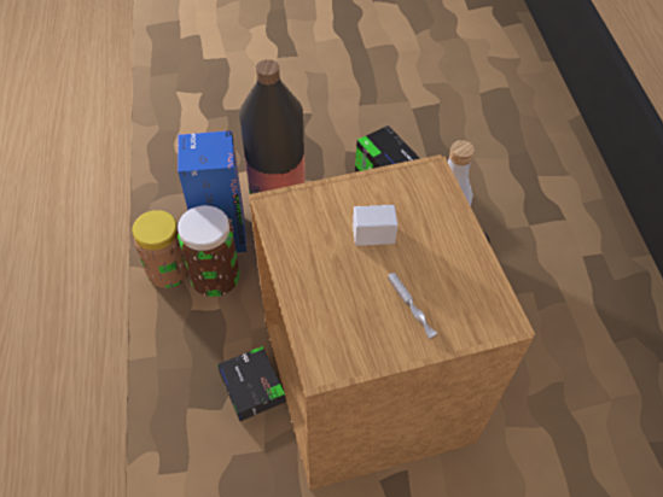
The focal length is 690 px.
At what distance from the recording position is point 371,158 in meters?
1.121

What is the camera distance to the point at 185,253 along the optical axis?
971 millimetres

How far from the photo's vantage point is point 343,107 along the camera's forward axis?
1291 mm

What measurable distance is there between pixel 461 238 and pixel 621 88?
574mm

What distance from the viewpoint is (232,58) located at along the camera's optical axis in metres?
1.367

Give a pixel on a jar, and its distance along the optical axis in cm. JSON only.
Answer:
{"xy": [209, 250], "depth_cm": 95.3}

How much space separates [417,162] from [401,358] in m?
0.255

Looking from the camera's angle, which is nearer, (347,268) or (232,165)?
(347,268)

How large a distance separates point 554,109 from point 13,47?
6.994ft

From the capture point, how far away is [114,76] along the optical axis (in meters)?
2.518

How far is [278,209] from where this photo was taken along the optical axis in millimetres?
767

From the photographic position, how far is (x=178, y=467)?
899mm

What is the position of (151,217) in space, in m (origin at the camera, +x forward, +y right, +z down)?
(0.991, -0.258, -0.044)

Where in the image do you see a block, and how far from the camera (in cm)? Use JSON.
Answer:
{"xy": [374, 224], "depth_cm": 71.2}

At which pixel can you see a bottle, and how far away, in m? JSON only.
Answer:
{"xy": [272, 133], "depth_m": 0.924}

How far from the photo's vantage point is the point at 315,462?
2.629 feet

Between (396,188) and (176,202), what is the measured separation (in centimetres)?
49.7

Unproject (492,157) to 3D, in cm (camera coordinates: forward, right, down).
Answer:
(122.4, 28.3, -16.1)

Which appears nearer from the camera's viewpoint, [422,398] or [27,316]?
[422,398]
